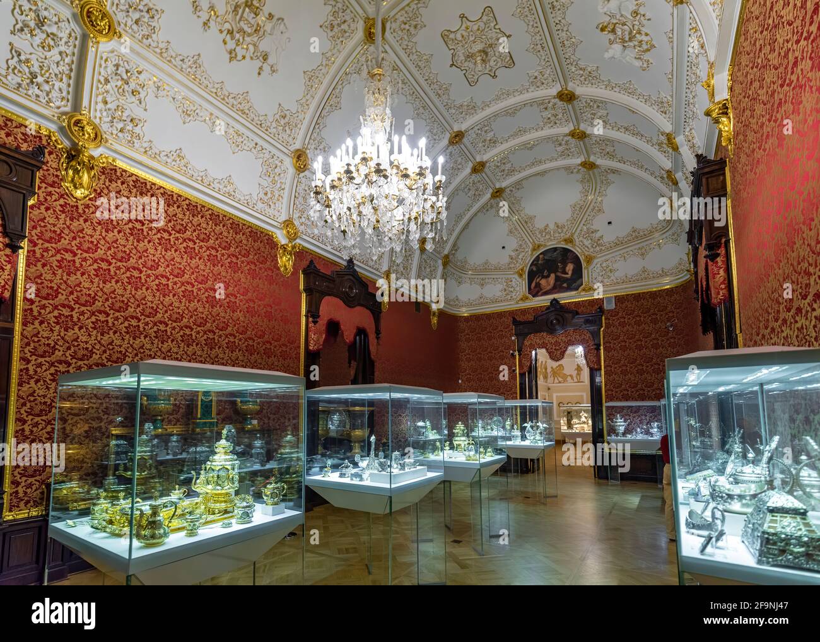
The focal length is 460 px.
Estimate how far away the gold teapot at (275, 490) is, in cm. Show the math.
Edges: (273, 473), (273, 506)
Actual size ~ 26.8 cm
Size in pixels = 506 - 473 = 33 px
Distance from the camera = focal length * actual size / size in pixels = 460 * 26.8 / 33 = 373.6 cm
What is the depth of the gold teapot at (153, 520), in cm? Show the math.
Edges: (155, 501), (155, 546)
Actual size ~ 27.3 cm
Size in pixels = 546 - 501 = 45 px
Distance from the camera = focal length * actual size / size in pixels = 460 * 27.3 / 45 = 279.1 cm
